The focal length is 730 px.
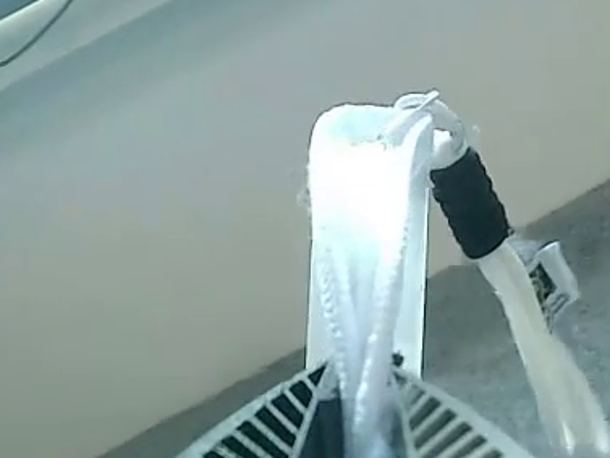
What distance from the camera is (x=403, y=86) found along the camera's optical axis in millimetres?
466

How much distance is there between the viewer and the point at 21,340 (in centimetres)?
48.2

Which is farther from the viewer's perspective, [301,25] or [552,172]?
[552,172]

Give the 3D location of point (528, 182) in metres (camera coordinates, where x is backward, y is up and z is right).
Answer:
(-0.498, 0.033, 0.154)

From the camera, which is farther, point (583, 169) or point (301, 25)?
point (583, 169)

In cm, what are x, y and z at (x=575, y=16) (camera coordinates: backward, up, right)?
(-46.9, 13.7, 17.5)

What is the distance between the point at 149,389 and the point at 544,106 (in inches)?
12.90

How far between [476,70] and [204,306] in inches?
9.26

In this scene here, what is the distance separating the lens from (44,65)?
1.373 ft

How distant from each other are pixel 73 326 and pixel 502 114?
31.2 cm

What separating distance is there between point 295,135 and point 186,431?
20.7 cm

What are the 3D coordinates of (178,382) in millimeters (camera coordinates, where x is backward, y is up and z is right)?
(-504, -105, -86)

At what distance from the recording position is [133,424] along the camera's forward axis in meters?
0.51

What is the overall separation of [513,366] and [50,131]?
297mm

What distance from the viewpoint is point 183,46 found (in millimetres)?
441

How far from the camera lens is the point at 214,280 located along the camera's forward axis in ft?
1.59

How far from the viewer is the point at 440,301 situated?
0.47m

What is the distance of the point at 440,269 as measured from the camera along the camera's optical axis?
0.50 m

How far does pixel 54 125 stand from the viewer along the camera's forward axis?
0.45m

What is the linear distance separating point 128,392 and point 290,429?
416 mm
